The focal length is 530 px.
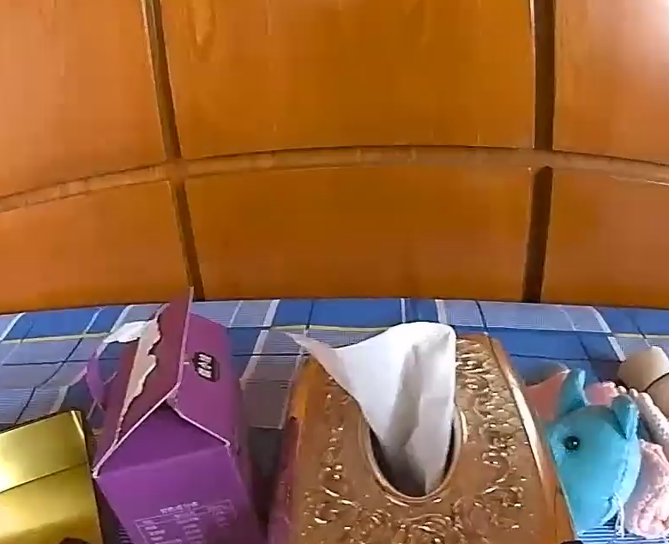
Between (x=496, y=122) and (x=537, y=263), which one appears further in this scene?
(x=537, y=263)

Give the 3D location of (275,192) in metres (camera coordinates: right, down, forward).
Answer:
(-0.060, -0.084, 0.545)

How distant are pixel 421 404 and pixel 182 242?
1.409 feet

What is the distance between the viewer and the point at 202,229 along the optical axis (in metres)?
0.566

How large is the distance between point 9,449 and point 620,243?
620 mm

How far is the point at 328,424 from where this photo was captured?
225 mm

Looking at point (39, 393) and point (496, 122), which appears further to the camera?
point (496, 122)

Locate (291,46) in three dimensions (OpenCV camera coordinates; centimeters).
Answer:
(-4.0, -22.3, 48.4)

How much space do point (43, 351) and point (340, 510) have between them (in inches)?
18.04

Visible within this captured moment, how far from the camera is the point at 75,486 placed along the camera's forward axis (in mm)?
325

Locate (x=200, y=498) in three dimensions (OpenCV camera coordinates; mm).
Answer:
(-55, 90, 195)

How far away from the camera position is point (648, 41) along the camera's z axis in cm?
44.1

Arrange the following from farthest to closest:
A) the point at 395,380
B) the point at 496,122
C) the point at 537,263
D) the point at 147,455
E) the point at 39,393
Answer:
the point at 537,263 → the point at 496,122 → the point at 39,393 → the point at 395,380 → the point at 147,455

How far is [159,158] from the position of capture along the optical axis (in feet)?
1.761

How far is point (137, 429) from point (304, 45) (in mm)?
411

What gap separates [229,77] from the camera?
1.641ft

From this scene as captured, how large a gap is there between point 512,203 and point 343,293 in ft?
0.685

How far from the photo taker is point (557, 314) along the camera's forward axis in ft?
1.697

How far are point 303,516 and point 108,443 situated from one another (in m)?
0.082

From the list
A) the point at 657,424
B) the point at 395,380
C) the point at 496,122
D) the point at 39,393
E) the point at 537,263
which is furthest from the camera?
the point at 537,263

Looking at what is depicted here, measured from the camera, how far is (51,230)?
0.578 m

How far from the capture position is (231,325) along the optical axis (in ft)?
1.698

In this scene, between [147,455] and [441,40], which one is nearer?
[147,455]
